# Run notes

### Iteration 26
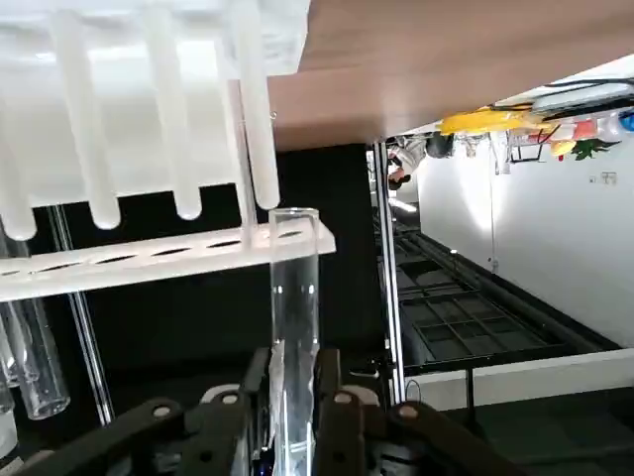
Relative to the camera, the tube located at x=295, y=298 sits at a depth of 5.4 inches.
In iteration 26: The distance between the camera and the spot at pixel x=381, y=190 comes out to 53.9 inches.
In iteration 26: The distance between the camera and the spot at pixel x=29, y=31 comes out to 4.9 inches.

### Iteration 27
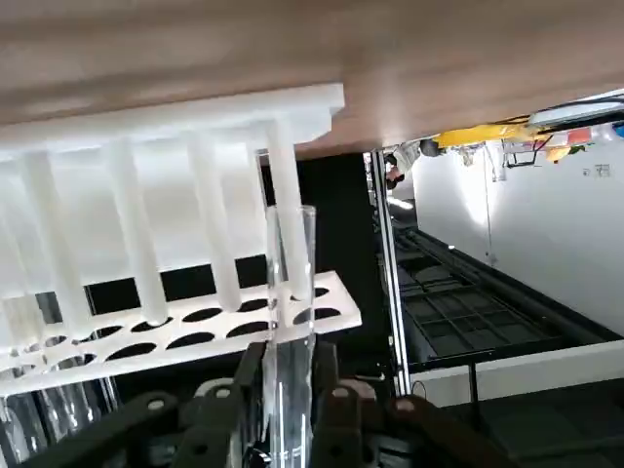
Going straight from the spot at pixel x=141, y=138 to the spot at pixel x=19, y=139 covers 1.4 inches.
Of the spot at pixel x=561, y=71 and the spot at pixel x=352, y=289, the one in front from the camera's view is the spot at pixel x=561, y=71.
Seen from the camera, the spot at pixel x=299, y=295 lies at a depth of 5.3 inches.
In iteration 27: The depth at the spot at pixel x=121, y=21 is 2.3 inches.
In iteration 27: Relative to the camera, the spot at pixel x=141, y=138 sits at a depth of 5.1 inches.
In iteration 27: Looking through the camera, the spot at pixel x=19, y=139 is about 4.5 inches away.
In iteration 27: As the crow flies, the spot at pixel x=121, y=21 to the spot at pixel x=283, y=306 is 3.9 inches.
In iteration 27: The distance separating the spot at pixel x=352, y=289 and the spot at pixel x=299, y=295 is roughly 53.2 inches.
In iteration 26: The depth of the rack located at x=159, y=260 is 6.3 inches.
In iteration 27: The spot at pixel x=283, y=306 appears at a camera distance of 5.3 inches.
